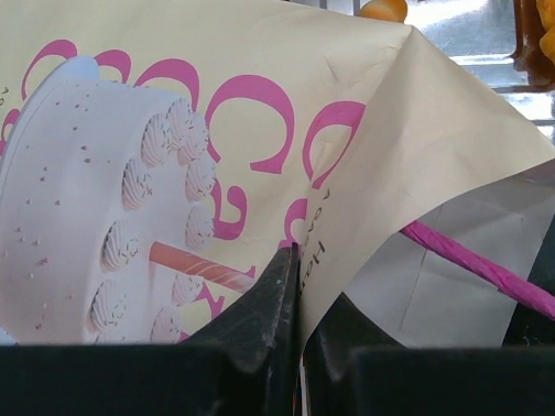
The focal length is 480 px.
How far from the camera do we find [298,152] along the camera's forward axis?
14.3 centimetres

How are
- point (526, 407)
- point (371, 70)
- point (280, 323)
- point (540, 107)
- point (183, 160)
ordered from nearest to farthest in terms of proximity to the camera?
1. point (526, 407)
2. point (280, 323)
3. point (371, 70)
4. point (183, 160)
5. point (540, 107)

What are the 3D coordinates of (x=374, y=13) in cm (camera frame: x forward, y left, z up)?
(29.3, -6.1, 12.2)

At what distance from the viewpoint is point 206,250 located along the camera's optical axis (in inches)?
6.07

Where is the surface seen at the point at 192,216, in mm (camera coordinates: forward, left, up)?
(157, 27, -3)

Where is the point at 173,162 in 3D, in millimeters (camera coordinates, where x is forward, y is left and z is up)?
(160, 34, 15)

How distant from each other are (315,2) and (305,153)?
0.220 meters

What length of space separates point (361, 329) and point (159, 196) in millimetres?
95

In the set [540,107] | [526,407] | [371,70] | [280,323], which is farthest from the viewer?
[540,107]

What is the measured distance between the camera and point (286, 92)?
0.480ft

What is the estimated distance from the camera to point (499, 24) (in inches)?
11.99

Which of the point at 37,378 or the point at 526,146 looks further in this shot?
the point at 526,146

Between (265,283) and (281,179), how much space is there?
0.136 feet

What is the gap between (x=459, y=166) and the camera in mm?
100

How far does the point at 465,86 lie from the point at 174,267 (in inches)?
4.06

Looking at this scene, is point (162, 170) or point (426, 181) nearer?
point (426, 181)

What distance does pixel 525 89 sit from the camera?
0.980 ft

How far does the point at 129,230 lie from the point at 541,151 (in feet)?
0.409

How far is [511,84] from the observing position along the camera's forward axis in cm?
30.0

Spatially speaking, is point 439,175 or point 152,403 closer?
point 152,403

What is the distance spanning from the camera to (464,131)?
104mm

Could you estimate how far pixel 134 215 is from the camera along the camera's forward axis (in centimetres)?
16.1

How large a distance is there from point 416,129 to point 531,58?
253 mm
